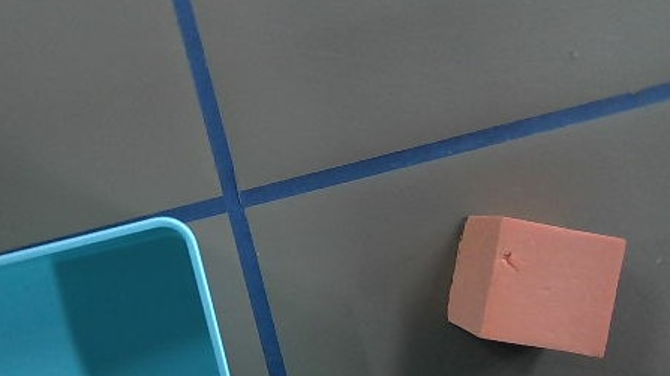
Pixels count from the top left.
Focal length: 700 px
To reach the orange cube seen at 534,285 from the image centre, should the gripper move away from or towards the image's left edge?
away from

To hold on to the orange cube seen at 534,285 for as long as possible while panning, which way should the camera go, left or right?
right

